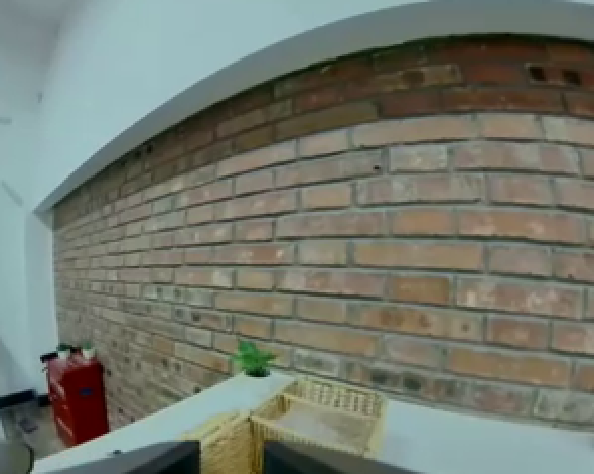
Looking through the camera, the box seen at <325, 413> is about 24 cm away.
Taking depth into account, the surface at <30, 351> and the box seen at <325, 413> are 198 cm apart.
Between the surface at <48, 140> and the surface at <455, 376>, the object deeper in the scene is the surface at <48, 140>.
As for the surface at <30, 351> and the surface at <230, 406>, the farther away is the surface at <30, 351>.
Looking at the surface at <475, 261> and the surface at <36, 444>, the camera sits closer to the surface at <475, 261>.
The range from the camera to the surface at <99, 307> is 94 cm.
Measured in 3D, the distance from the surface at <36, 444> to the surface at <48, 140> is 174 cm.
